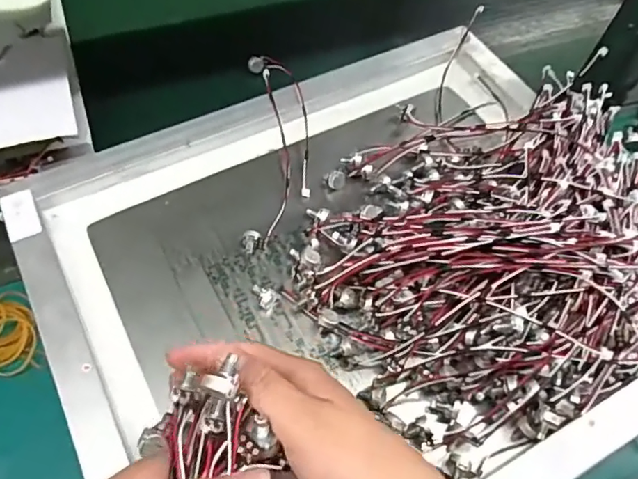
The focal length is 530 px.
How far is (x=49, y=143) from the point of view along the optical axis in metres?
0.481

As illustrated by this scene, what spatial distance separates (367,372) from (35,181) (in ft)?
1.095

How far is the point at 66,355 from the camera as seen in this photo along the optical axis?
14.84 inches

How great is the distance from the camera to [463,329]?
0.408 m

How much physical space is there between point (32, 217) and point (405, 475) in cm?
36.6

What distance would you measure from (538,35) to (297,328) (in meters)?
0.482

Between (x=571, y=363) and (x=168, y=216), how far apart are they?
0.347 m

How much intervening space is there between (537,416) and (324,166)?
285 mm

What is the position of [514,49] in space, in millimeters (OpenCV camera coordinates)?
(233, -226, 642)

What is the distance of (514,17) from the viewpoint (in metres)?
0.674

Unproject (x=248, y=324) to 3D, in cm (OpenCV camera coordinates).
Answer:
(-5.7, 6.9, 42.6)

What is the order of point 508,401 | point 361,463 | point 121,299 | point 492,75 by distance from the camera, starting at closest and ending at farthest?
point 361,463
point 508,401
point 121,299
point 492,75

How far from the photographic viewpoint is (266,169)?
0.514 m

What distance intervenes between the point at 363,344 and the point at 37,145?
35.2 cm

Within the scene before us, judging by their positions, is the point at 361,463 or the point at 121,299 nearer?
the point at 361,463

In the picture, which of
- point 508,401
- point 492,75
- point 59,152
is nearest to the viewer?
point 508,401

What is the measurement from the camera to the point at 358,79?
55.6 centimetres

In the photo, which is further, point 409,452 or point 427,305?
point 427,305

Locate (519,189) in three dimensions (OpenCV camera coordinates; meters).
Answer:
(0.176, -0.044, 0.474)

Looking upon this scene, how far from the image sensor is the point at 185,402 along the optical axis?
273 mm

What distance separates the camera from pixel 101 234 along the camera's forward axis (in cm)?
45.9

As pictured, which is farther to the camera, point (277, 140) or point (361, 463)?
point (277, 140)

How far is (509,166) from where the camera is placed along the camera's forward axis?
0.503m
